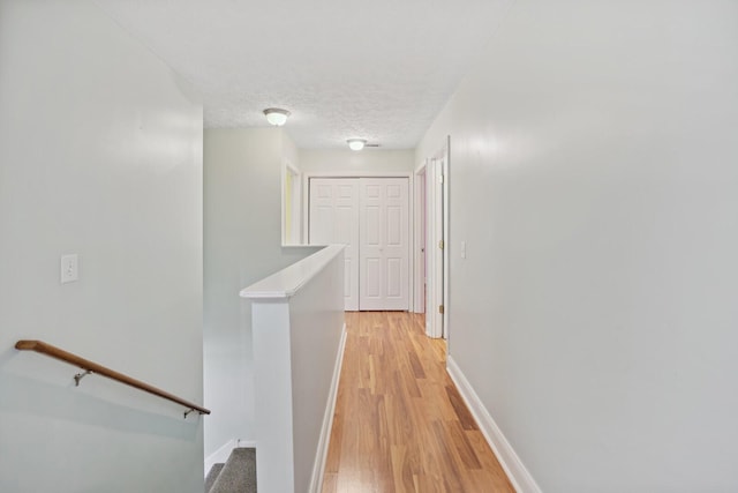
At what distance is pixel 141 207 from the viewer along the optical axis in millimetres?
2291

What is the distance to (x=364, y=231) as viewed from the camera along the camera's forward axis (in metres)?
5.55

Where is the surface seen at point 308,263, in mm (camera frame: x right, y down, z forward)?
(-338, 96, 2064)

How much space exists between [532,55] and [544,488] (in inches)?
71.3

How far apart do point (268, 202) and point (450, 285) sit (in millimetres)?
2396

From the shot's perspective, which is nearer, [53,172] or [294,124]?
[53,172]

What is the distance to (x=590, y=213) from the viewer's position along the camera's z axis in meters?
1.17

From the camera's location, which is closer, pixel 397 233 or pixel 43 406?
pixel 43 406

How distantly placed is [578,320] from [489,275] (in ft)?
3.09

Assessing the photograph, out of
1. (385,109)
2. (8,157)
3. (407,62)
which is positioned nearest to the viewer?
(8,157)

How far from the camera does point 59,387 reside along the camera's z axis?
1.66 metres

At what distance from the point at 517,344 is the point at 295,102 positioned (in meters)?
2.72

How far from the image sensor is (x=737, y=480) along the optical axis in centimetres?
73

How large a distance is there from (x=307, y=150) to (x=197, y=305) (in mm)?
3145

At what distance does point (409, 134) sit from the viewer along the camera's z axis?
177 inches

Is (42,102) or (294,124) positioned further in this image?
(294,124)

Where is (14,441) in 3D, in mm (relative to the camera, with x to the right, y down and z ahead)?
(-1397, 768, 1459)

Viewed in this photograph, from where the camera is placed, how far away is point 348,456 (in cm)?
204

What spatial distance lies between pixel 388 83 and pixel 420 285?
318cm

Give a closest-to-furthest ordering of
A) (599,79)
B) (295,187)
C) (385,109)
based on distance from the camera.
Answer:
(599,79) < (385,109) < (295,187)

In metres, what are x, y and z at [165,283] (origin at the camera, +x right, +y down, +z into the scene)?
(-1.40, 0.25, 2.55)

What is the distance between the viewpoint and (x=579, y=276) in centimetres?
125

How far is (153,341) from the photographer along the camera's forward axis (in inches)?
94.1
